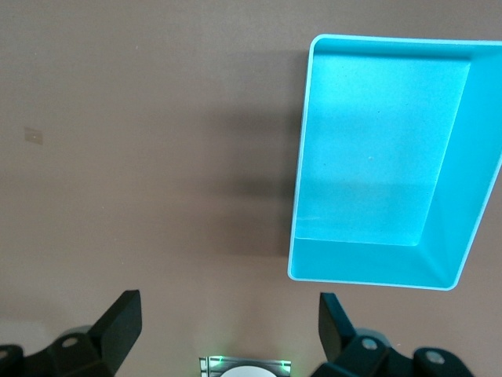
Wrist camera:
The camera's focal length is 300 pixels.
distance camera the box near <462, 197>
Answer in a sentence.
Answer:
Measured from the camera, the box near <462, 197> is 41.6 centimeters away.
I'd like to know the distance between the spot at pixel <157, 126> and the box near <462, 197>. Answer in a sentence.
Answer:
Going straight from the spot at pixel <157, 126> to the box near <462, 197> covers 45.6 centimeters.
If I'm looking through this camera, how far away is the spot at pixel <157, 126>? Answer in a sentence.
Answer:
The camera sees the spot at pixel <157, 126> at a depth of 47.1 centimeters.
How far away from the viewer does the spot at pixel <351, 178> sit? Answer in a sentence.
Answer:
Looking through the camera, the spot at pixel <351, 178> is about 48.5 centimeters away.
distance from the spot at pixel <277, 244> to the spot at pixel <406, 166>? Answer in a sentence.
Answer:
In the real scene, the spot at pixel <277, 244> and the spot at pixel <406, 166> are separated by 24.5 centimeters, point to point.
